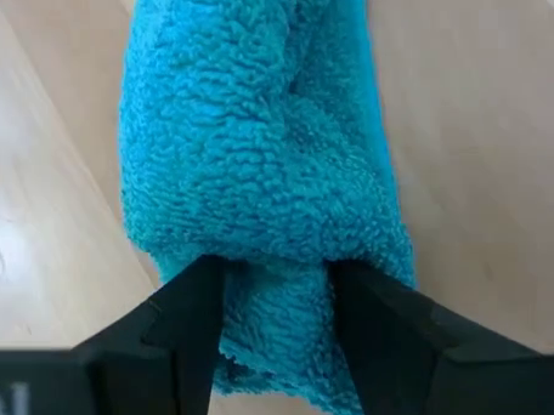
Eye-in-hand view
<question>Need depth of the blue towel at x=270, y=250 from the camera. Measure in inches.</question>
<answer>4 in</answer>
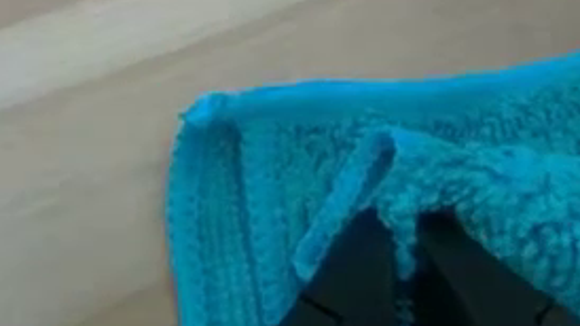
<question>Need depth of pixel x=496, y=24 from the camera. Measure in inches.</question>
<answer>4 in</answer>
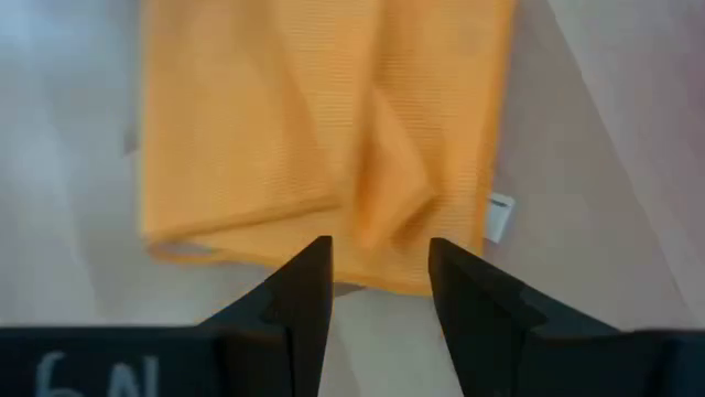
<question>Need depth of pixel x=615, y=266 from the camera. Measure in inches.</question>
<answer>6 in</answer>
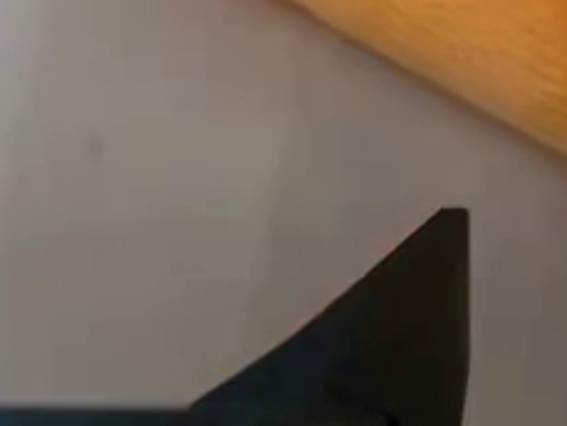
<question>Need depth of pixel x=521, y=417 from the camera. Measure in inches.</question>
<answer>5 in</answer>
